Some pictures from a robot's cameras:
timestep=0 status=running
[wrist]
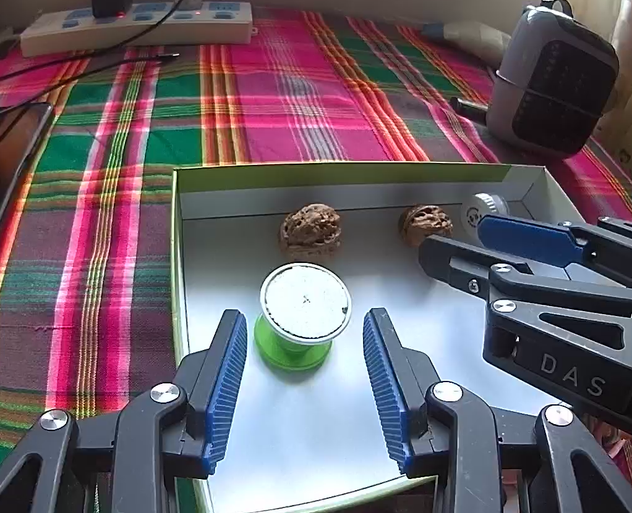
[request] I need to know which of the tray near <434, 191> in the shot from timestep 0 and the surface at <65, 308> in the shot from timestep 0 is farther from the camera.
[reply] tray near <434, 191> in the shot from timestep 0
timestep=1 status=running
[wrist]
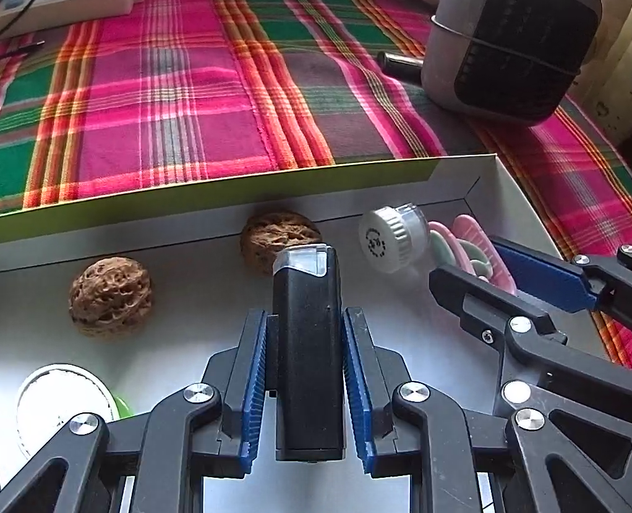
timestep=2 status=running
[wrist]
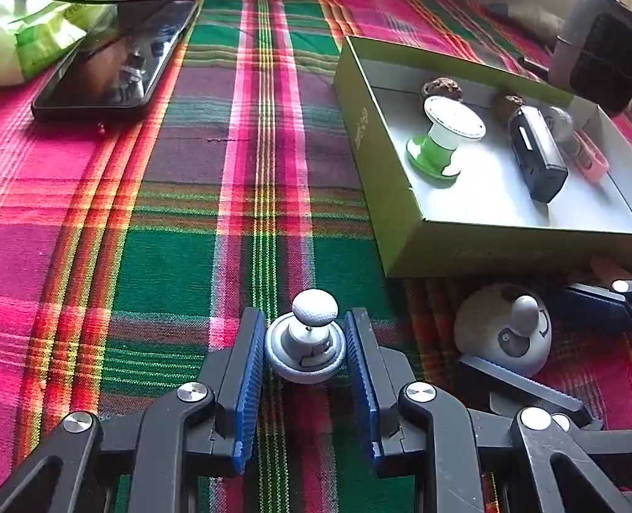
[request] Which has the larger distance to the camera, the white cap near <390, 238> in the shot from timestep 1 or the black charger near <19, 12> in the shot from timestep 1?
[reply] black charger
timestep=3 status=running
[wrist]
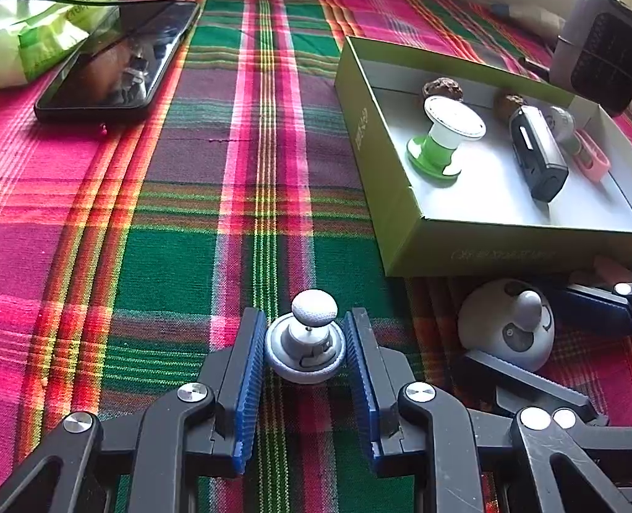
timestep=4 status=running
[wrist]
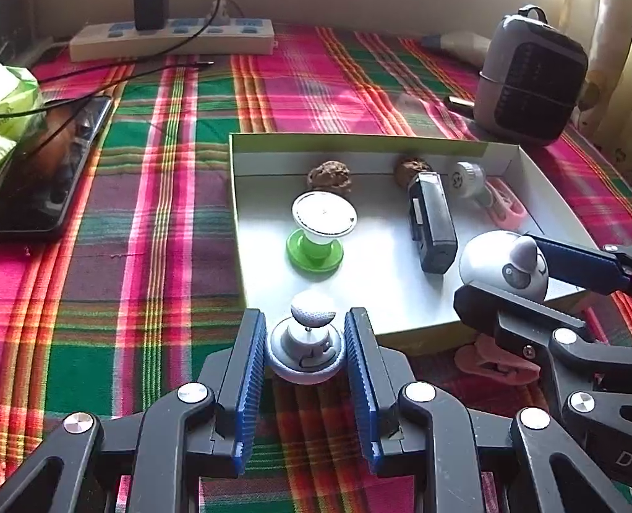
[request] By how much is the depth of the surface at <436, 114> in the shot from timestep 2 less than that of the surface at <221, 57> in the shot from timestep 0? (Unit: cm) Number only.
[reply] 14.1
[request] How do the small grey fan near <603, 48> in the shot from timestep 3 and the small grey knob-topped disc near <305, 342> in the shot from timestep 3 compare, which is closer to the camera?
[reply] small grey knob-topped disc
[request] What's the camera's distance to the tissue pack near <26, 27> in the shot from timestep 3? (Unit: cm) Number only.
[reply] 15.3
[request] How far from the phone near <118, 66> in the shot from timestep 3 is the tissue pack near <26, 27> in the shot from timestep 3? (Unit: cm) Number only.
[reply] 7.4
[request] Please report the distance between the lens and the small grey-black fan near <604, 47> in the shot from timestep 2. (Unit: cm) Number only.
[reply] 25.8
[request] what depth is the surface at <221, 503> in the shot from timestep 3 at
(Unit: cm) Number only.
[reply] 9.5
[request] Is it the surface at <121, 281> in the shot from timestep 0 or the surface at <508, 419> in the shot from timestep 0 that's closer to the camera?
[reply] surface at <508, 419> in the shot from timestep 0
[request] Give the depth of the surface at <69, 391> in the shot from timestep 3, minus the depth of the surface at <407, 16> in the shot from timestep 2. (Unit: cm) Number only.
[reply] -24.8
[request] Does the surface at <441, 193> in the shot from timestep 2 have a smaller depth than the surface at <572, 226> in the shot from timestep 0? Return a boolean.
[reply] false
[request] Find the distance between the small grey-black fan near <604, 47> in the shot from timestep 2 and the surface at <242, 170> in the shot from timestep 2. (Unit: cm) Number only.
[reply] 38.0
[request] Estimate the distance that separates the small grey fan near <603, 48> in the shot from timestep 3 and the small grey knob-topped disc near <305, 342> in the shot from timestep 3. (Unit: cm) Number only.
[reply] 40.4
